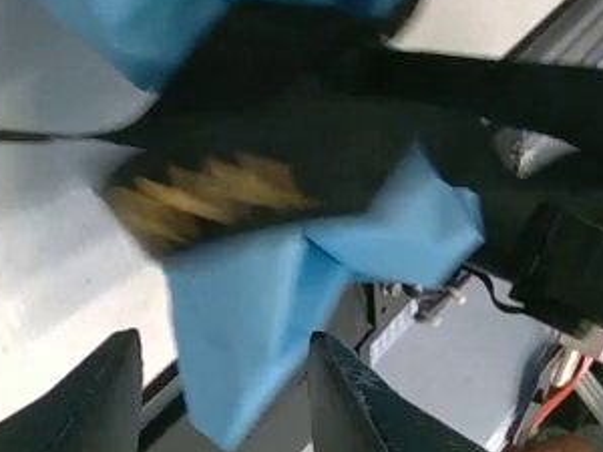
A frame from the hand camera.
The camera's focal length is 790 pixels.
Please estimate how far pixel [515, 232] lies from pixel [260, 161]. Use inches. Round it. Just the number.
15
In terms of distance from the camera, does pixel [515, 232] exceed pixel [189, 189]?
Yes.
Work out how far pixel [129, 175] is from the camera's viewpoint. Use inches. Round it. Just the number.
6
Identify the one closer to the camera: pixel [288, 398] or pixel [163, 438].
pixel [163, 438]
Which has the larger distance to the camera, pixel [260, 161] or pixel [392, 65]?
pixel [392, 65]
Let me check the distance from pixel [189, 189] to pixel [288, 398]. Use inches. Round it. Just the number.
14
